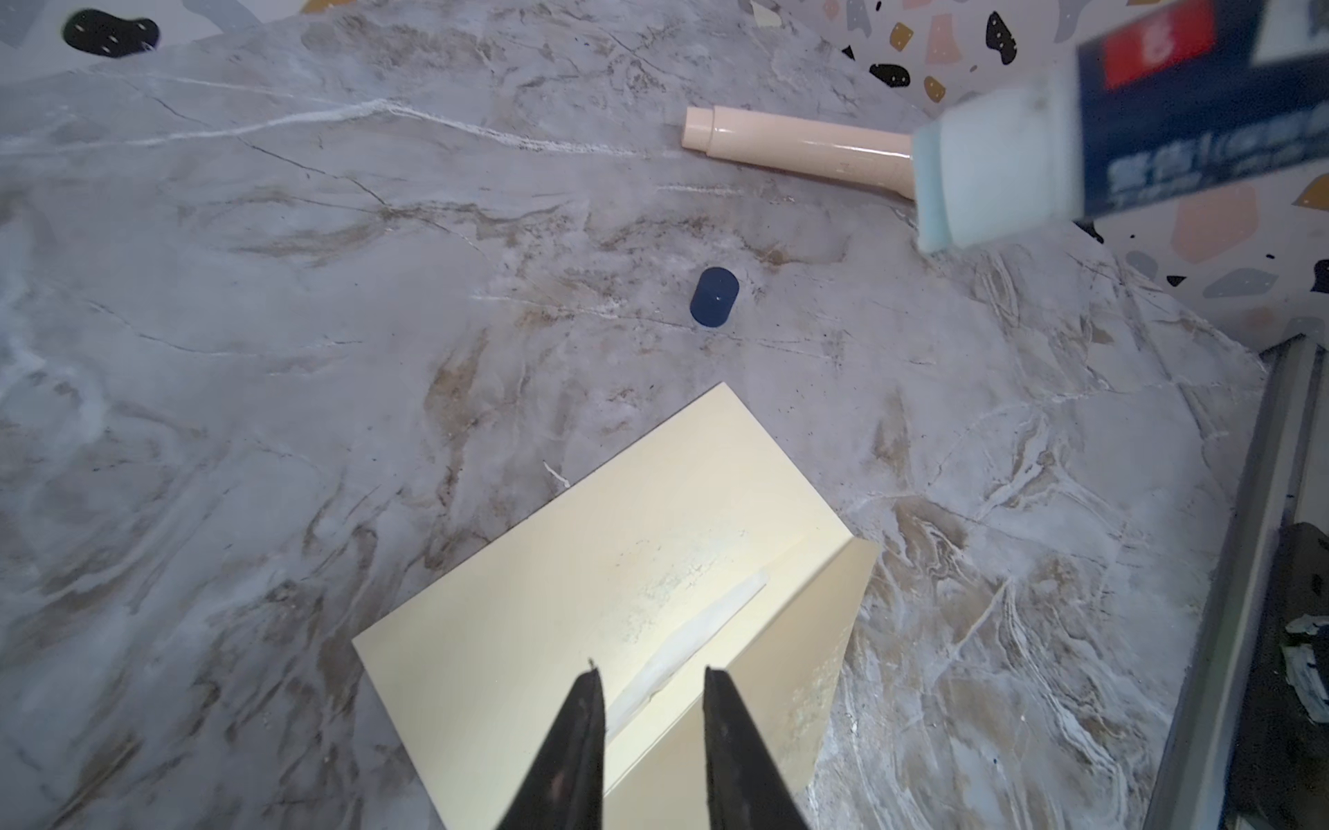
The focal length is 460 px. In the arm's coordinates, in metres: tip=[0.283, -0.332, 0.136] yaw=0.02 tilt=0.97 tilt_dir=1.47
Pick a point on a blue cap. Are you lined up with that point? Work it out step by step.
Blue cap: at (713, 296)
Going straight down, the gripper lands at: (602, 706)
Offset right in the picture ≈ 0.056 m
Offset up in the picture ≈ 0.201 m
Picture right, in the arm's axes = (cos(yaw), sin(yaw)) = (cos(0.02), sin(0.02)) = (1.000, 0.020)
Picture up, in the arm's axes = (-sin(yaw), cos(yaw)) = (-0.020, 1.000)
Move = offset right × picture right + offset up × picture up = 0.056 × (1.000, 0.020) + 0.201 × (-0.020, 1.000) = (0.052, 0.202) m
New position = tip + move = (0.283, -0.332) + (0.052, 0.202) = (0.335, -0.130) m
Distance to move = √(0.052² + 0.202²) = 0.209 m
Lined up (within 0.02 m)? 0.209 ≥ 0.02, so no
